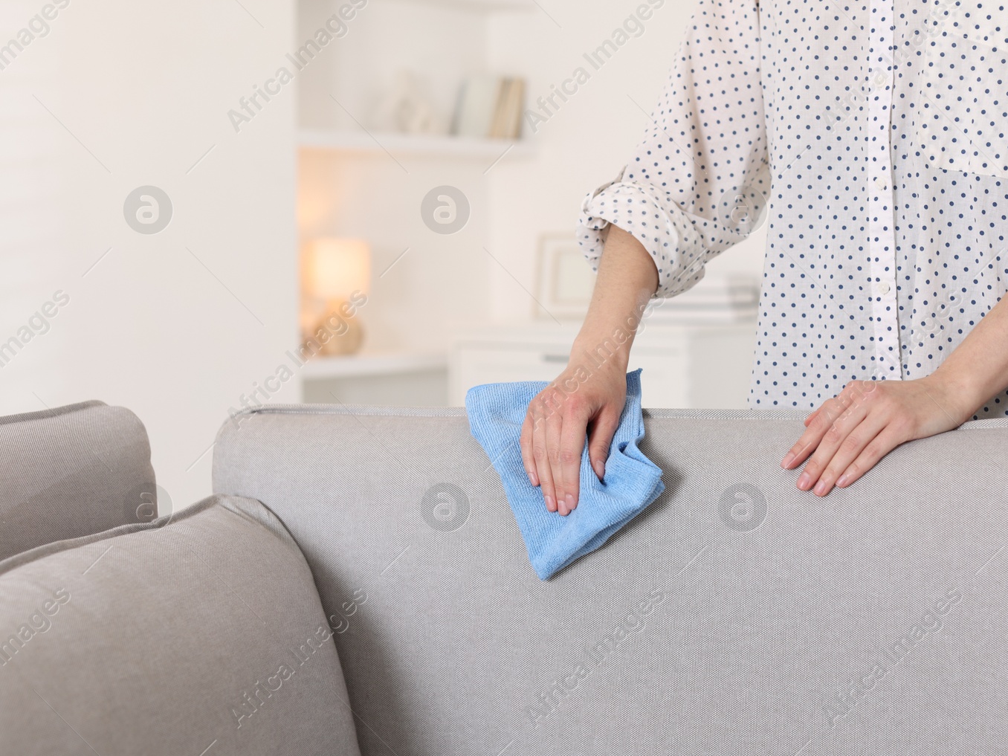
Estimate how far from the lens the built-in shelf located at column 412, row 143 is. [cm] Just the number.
378.7
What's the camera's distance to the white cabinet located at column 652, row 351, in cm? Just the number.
339.0
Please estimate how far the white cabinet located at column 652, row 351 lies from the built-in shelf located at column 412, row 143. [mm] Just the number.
840
